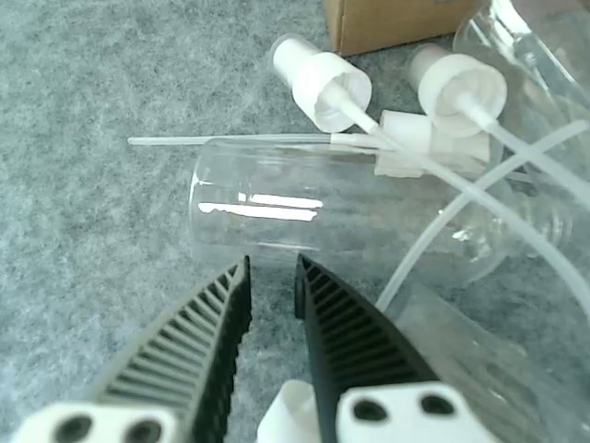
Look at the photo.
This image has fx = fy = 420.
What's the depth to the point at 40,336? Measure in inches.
5.9
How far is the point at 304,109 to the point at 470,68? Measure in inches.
2.0
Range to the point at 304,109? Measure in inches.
5.2
